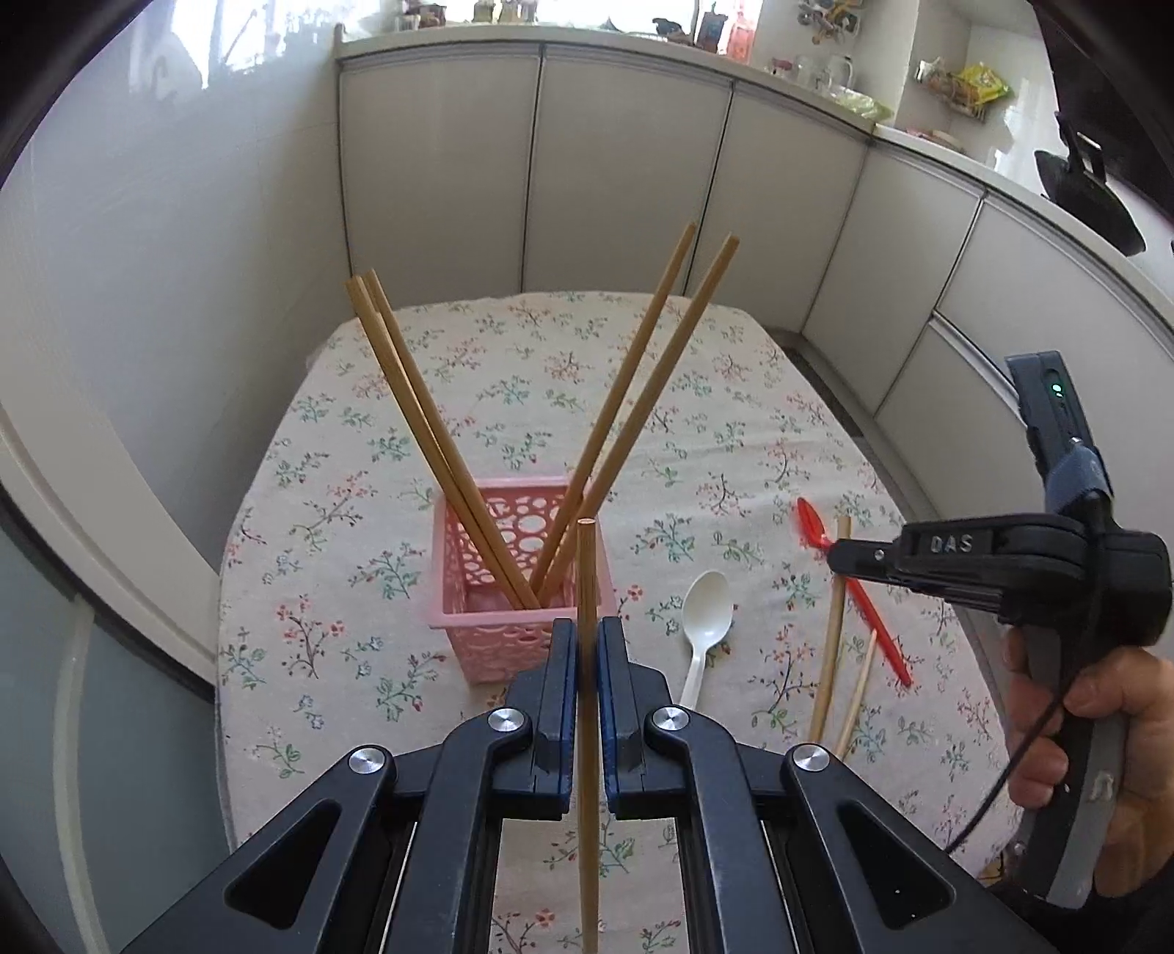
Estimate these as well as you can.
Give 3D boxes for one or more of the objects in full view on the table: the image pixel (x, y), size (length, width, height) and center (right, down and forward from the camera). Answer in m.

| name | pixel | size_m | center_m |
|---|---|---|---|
| white plastic spoon | [708, 605] | [0.094, 0.035, 0.015] | [0.080, 0.106, 0.280] |

